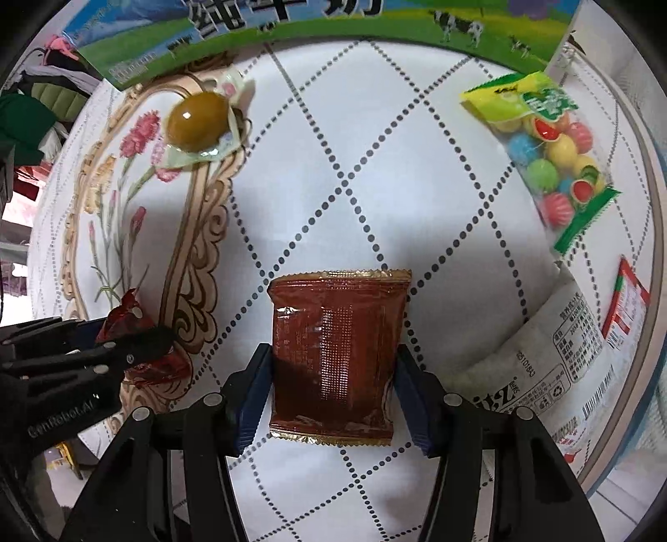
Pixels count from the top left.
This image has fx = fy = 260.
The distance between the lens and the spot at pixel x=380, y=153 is 117 millimetres.
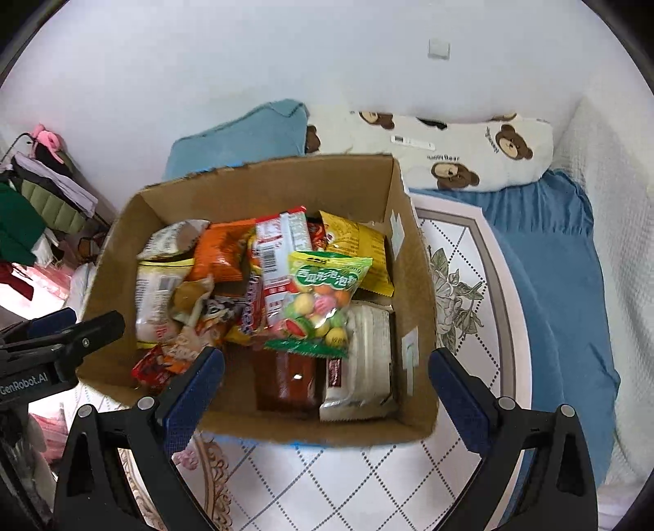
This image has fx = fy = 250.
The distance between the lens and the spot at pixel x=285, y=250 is 263 millimetres.
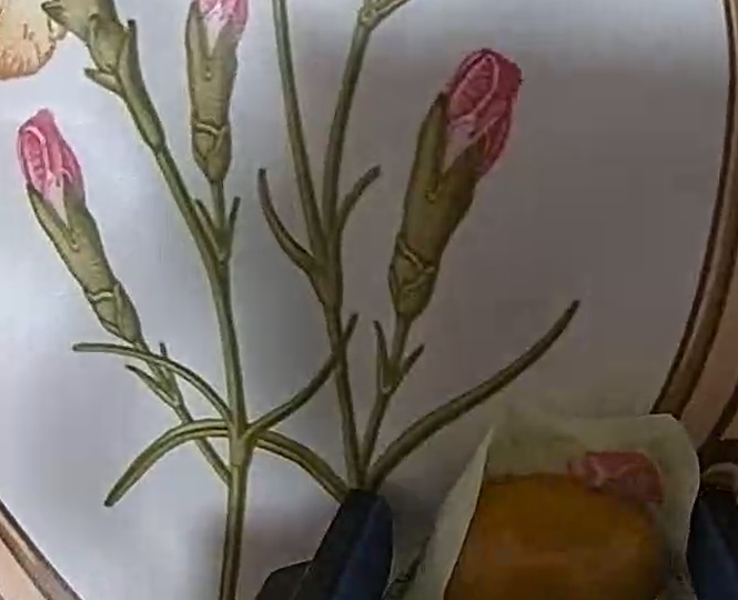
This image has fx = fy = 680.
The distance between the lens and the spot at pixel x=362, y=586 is 91 millimetres.
